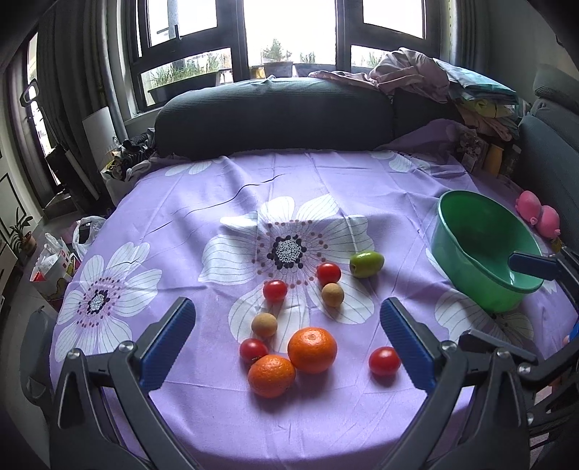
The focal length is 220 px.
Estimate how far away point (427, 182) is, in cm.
40.8
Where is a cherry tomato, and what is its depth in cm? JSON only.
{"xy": [384, 361], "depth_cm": 16.3}
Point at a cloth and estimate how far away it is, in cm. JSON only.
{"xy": [195, 230], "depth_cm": 31.6}
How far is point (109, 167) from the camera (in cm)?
56.6
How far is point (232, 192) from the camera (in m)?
0.416
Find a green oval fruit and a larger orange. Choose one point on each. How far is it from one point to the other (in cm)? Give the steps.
Green oval fruit: at (364, 263), depth ≈ 25.3 cm
Larger orange: at (312, 350), depth ≈ 16.9 cm
Offset in the image plane ≈ 9.5 cm
Depth offset = 25.3 - 16.9 = 8.4 cm
Distance = sqrt(offset in the image plane^2 + depth offset^2) = sqrt(9.5^2 + 8.4^2) = 12.7 cm
